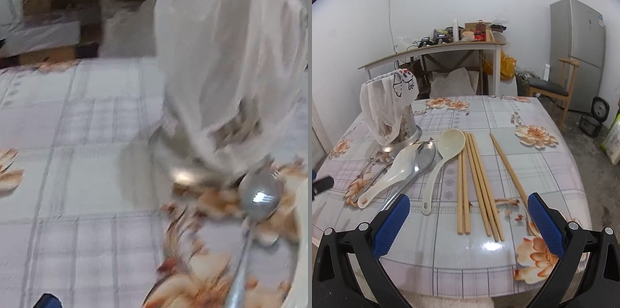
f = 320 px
In this photo, of the spot at (199, 237) and the paddle @ (299, 263), the more distant one is the spot at (199, 237).
The distance separating the paddle @ (299, 263) and the spot at (275, 206) is roughly 0.07 m.
In camera coordinates, the spot at (128, 272) has a depth of 0.20 m.
Straight-line distance, the spot at (195, 211) to the spot at (104, 62): 0.33 m.
